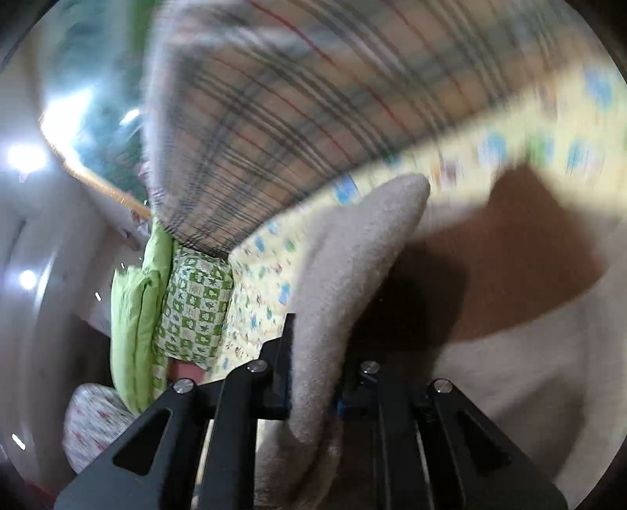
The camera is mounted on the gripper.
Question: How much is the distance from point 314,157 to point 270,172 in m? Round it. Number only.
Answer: 0.08

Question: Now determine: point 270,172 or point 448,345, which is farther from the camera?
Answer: point 270,172

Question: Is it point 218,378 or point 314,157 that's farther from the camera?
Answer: point 218,378

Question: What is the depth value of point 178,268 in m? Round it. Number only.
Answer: 0.67

